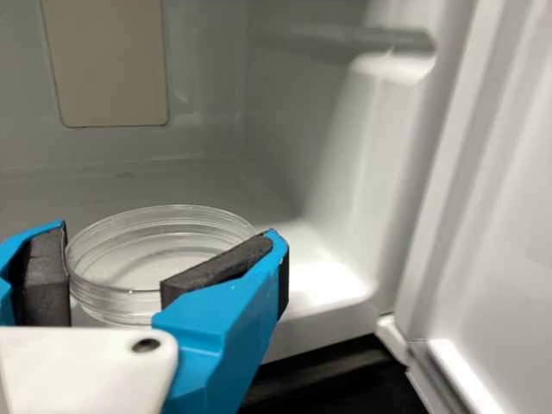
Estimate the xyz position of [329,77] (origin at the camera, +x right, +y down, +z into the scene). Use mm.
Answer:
(41, -90, 275)

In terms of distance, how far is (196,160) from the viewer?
450mm

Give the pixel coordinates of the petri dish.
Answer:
(147, 246)

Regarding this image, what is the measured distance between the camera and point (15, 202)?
1.166 feet

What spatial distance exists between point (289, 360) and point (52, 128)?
330mm

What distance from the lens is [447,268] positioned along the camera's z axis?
193 mm

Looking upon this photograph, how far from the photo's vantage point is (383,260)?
0.779 feet

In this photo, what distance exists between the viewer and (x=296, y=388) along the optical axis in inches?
9.65

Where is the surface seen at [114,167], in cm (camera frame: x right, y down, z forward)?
(-17.4, -4.0, 42.9)

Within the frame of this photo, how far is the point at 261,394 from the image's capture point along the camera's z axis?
0.239 meters

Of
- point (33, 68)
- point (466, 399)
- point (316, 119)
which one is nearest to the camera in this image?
point (466, 399)

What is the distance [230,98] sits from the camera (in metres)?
0.430

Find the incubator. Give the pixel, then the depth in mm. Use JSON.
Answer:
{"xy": [345, 172], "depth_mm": 266}

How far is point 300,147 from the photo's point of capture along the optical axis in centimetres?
33.2

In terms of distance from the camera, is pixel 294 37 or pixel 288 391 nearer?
pixel 288 391

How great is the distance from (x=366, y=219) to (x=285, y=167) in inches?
5.42

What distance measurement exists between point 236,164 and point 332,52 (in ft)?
0.674

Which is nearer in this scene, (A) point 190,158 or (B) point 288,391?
(B) point 288,391

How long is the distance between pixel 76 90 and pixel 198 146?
0.134 metres
